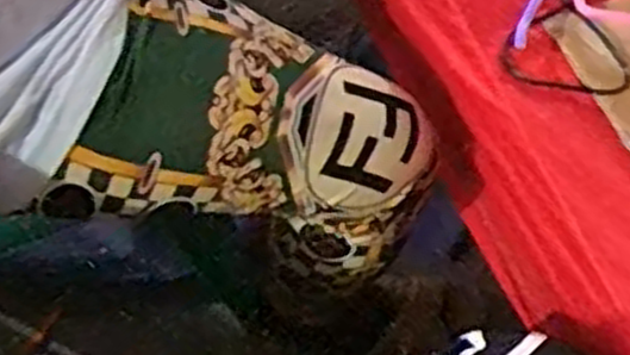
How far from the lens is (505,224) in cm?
73.6

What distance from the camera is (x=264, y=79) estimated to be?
692 millimetres

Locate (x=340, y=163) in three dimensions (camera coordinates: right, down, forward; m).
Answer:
(0.019, -0.011, 0.704)

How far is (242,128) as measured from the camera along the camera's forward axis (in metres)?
0.683

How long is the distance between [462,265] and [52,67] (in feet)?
2.168

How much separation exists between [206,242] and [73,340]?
203mm

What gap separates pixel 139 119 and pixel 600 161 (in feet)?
1.062

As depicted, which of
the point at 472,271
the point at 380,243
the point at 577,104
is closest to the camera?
the point at 577,104

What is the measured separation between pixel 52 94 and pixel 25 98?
0.062 ft

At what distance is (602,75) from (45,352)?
0.753 meters

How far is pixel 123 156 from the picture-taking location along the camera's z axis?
2.250ft

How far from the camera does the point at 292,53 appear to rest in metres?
0.715

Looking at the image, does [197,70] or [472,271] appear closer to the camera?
[197,70]

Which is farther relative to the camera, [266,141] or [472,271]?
[472,271]

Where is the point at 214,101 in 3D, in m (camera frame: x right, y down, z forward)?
(-0.072, -0.055, 0.683)

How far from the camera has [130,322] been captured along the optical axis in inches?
46.49

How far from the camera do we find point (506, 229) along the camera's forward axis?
2.408 ft

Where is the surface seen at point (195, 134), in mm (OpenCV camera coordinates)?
(-87, -32, 694)

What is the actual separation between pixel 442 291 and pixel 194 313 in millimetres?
303

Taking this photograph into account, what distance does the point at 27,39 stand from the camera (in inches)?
25.93

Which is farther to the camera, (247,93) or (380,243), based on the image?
(380,243)

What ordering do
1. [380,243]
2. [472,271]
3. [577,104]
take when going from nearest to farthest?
[577,104] → [380,243] → [472,271]

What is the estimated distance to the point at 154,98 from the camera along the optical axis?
67.7 cm
